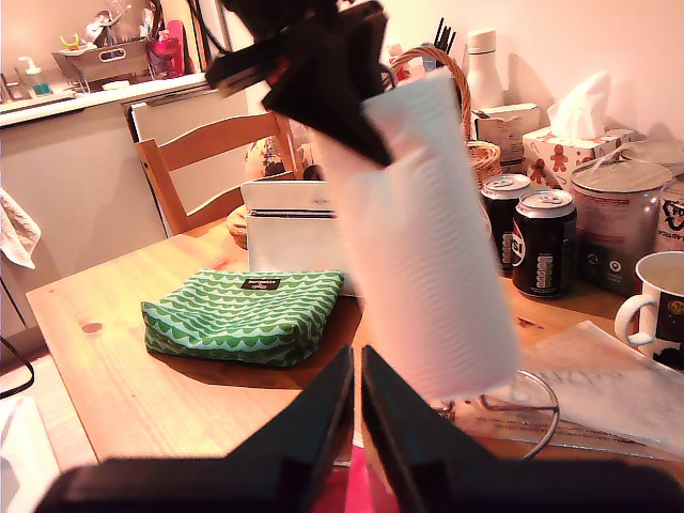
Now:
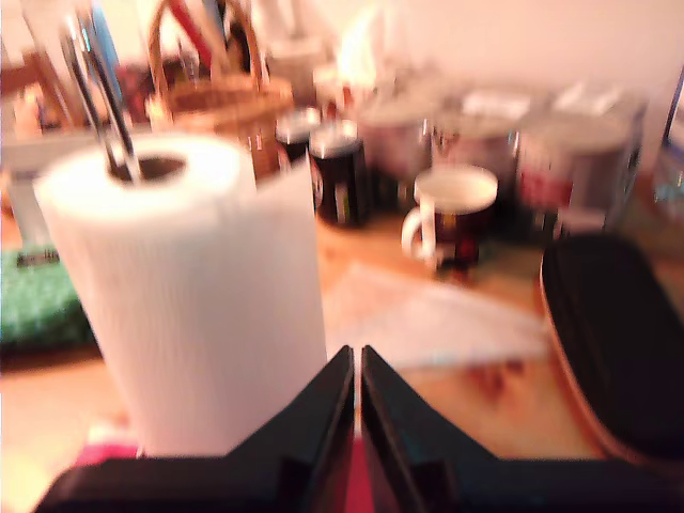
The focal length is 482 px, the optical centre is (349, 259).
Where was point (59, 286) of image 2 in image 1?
[277, 311]
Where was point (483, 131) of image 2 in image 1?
out of view
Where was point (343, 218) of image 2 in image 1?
[543, 283]
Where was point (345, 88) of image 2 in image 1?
[558, 152]
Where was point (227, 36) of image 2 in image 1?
hidden
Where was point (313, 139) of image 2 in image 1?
[521, 201]
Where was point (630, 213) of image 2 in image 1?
out of view
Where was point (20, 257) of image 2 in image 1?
[246, 280]
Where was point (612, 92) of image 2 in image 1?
out of view
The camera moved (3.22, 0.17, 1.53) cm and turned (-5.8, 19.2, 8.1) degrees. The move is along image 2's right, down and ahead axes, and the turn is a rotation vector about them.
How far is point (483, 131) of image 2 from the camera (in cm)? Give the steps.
In image 1: out of view, so can't triangulate
Depth ≈ 50.8 cm
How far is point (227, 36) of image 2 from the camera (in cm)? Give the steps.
In image 1: hidden, so can't triangulate
Depth ≈ 77.0 cm
